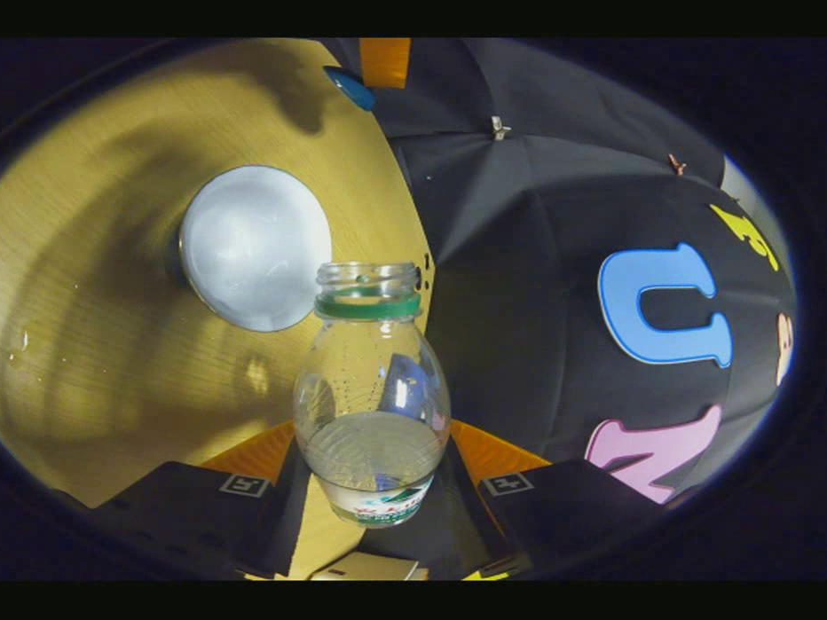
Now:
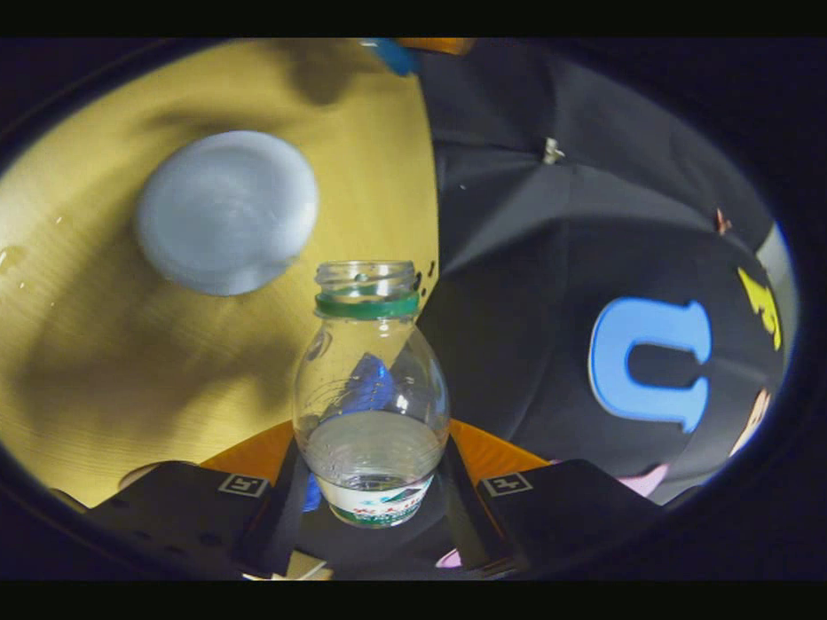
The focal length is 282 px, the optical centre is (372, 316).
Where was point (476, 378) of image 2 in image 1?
[501, 355]
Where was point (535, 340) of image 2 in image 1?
[544, 307]
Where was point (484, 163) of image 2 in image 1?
[442, 150]
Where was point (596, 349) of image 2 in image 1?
[607, 303]
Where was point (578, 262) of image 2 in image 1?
[560, 226]
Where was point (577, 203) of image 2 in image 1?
[542, 169]
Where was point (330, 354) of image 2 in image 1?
moved
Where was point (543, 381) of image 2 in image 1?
[563, 343]
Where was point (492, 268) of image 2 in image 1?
[483, 250]
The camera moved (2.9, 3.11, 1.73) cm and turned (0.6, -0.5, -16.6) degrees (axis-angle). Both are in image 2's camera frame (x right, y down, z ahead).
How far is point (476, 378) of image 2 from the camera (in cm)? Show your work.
Same point in image 1: (501, 355)
Lens distortion: too large to triangulate
Depth by eye ≈ 48.7 cm
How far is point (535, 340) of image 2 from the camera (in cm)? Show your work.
Same point in image 1: (544, 307)
Lens distortion: too large to triangulate
Depth by eye ≈ 43.9 cm
